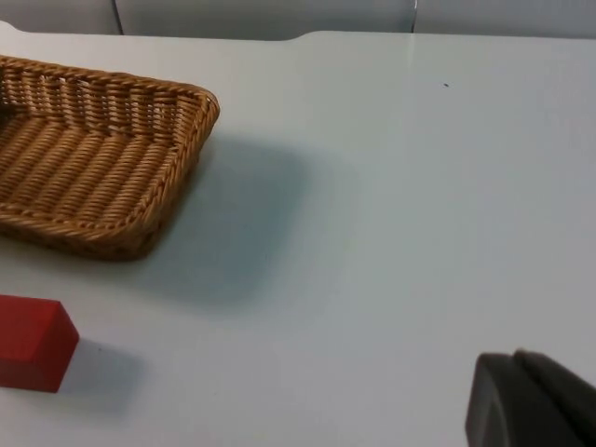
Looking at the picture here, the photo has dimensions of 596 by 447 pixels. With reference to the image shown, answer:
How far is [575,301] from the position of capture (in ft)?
1.543

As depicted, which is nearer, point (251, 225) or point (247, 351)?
point (247, 351)

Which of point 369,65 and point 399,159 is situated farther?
point 369,65

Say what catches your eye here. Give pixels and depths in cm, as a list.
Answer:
- cube [33,340]: 38.9 cm

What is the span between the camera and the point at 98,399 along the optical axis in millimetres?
416

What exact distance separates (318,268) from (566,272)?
21.2 centimetres

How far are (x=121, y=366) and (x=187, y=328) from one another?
0.056 metres

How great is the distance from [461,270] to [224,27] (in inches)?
20.04

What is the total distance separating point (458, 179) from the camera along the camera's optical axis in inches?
22.37

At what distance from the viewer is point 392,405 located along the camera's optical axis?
1.349 feet

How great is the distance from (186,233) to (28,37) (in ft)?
1.387

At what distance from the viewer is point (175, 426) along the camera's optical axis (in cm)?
40.2

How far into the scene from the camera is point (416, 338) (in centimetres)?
44.8

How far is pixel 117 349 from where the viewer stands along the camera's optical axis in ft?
1.452

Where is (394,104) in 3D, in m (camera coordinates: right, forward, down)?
(0.111, 0.650, -0.155)

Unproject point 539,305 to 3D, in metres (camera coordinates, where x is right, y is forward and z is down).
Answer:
(0.198, 0.467, 0.054)

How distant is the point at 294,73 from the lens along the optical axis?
694 millimetres

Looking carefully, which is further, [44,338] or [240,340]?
[240,340]
